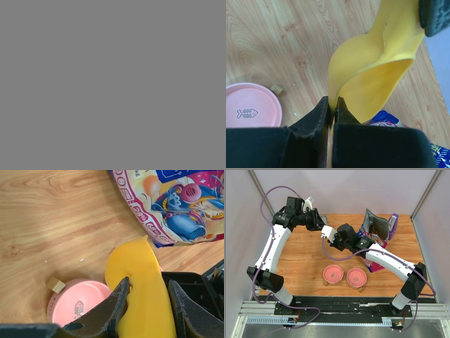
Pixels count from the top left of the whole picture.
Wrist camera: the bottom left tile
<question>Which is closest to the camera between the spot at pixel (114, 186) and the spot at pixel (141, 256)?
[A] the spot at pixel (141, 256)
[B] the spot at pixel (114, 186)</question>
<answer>A</answer>
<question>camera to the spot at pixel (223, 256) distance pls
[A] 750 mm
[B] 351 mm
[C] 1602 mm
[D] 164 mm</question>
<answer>A</answer>
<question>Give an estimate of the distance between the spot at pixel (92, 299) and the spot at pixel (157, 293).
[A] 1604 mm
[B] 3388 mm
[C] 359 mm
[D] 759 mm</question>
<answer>C</answer>
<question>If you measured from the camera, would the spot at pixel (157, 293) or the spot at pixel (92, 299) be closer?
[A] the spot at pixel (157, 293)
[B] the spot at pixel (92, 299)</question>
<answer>A</answer>
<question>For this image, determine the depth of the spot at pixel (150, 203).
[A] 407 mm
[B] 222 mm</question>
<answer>A</answer>
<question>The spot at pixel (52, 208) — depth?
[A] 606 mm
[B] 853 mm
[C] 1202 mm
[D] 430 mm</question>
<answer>D</answer>
